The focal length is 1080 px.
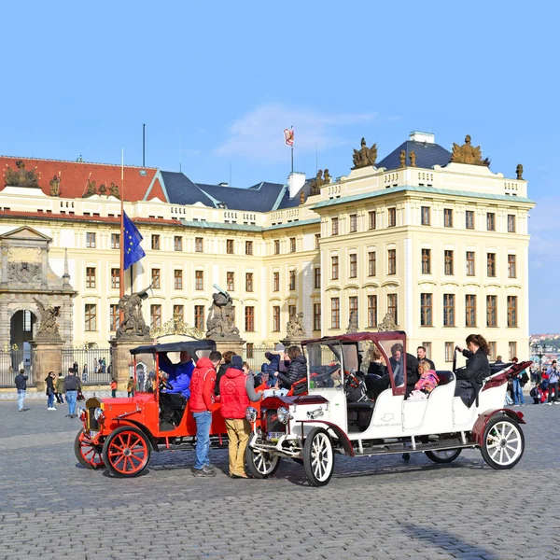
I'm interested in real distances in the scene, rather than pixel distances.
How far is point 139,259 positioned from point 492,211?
2200 cm

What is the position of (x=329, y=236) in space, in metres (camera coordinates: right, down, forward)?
(3.07, -2.67, 66.25)

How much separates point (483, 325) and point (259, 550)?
54.4 m

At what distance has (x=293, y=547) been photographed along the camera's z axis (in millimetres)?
9406

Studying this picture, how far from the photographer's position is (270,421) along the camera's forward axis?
47.5ft

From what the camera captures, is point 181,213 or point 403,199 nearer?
point 403,199

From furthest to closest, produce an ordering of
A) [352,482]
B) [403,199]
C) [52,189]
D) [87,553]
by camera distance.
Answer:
[52,189], [403,199], [352,482], [87,553]

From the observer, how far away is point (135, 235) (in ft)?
212

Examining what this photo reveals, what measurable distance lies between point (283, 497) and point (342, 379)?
2392 mm

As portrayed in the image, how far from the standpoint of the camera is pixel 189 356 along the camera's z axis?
1593 cm

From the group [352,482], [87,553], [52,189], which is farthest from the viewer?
[52,189]

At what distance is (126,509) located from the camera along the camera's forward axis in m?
11.7

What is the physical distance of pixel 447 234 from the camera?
61594 millimetres

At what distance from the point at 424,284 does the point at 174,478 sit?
154ft

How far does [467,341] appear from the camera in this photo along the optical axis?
15.7 meters

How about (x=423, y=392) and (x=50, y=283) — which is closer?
(x=423, y=392)

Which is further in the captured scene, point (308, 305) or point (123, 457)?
point (308, 305)

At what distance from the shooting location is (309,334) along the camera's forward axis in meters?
70.0

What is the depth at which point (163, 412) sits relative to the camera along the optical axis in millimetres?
15523

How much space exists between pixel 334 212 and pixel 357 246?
123 inches

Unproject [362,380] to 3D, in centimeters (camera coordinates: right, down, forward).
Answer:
(113, 137, 1473)

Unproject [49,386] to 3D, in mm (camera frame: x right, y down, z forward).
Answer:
(-7691, 3558, 35844)

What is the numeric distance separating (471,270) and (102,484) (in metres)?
50.4
